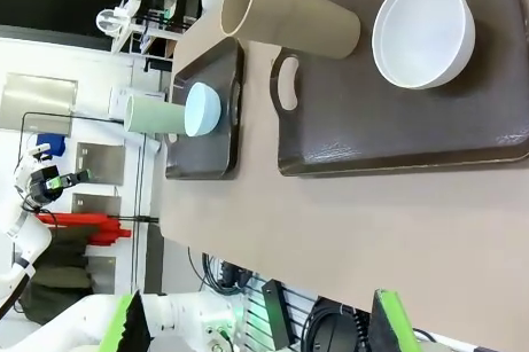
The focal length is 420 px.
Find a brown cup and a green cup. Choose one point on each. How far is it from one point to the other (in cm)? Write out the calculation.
Brown cup: at (265, 9), depth ≈ 41.6 cm
Green cup: at (148, 114), depth ≈ 91.0 cm
Difference across the image ≈ 24.4 cm
Depth difference = 91.0 − 41.6 = 49.4 cm
Total distance = √(difference across the image² + depth difference²) = √(24.4² + 49.4²) = 55.1 cm
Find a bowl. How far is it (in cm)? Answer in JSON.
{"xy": [424, 38], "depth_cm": 39.0}
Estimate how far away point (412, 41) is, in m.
0.398
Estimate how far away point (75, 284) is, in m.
3.824
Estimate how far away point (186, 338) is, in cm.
101.2
